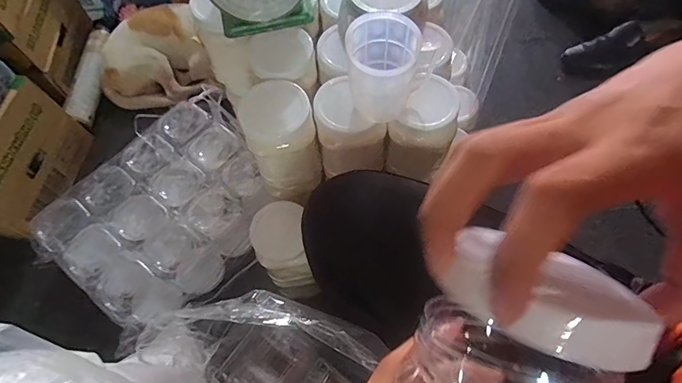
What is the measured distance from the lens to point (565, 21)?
1146 millimetres

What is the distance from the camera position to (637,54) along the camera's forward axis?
41.09 inches

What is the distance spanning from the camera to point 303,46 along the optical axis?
601 mm

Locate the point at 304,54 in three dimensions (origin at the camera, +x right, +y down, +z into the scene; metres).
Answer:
(-0.050, -0.191, 0.600)

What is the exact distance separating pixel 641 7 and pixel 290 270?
115.2 cm

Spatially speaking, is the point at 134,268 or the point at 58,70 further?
the point at 58,70

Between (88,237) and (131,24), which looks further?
(131,24)

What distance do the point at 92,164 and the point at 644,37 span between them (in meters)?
1.403

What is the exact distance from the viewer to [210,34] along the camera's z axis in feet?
2.141

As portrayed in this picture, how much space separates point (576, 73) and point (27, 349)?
1.196 m

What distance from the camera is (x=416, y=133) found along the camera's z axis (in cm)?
54.1

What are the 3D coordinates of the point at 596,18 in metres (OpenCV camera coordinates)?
(0.702, -0.473, 1.129)

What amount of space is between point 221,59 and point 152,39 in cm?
46.6

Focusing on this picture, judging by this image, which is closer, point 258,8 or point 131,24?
point 258,8

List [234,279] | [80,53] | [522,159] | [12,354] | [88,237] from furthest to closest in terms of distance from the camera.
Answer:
[80,53], [234,279], [88,237], [12,354], [522,159]

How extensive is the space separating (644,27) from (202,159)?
112.8 centimetres

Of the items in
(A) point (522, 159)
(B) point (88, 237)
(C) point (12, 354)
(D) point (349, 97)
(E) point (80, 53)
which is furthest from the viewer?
(E) point (80, 53)

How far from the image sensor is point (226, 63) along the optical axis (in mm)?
695

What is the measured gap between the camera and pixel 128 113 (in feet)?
3.637

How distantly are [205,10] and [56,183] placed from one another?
1.916ft

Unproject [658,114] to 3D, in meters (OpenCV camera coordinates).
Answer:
(0.121, -0.029, 0.155)

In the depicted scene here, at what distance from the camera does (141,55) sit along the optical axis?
3.408ft

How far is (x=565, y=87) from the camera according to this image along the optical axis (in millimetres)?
1053
